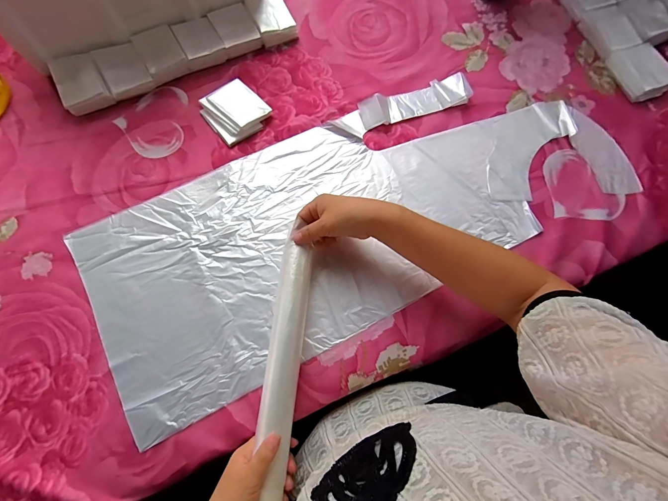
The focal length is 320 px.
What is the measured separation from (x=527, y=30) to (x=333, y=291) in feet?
1.888

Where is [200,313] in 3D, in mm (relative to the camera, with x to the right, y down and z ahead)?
(-179, 83, 427)

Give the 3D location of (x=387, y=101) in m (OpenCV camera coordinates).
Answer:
(0.086, -0.239, 0.513)

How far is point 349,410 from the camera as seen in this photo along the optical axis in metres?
0.416

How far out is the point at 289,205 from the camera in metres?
0.474

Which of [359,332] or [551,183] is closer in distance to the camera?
[359,332]

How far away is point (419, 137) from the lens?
0.511 m

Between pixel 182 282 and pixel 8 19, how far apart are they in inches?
16.35

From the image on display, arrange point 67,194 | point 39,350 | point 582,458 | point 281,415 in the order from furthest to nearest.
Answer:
point 67,194, point 39,350, point 281,415, point 582,458

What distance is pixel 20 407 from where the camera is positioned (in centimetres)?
39.5

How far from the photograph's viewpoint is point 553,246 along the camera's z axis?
461mm

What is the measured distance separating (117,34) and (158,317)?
446 mm

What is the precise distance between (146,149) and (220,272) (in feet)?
0.767

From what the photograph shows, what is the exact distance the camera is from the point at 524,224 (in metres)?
0.469

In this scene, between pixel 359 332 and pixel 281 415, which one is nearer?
pixel 281 415

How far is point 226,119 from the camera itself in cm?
48.5

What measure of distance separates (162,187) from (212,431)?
34.6 centimetres

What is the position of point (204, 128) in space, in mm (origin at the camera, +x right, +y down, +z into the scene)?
(-203, -191, 502)

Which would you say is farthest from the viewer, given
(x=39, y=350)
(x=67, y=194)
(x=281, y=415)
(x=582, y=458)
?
(x=67, y=194)

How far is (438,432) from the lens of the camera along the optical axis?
0.279 metres

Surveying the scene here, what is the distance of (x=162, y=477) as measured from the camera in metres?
0.380

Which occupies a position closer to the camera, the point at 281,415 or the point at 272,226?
the point at 281,415

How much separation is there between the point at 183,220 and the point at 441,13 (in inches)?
22.27
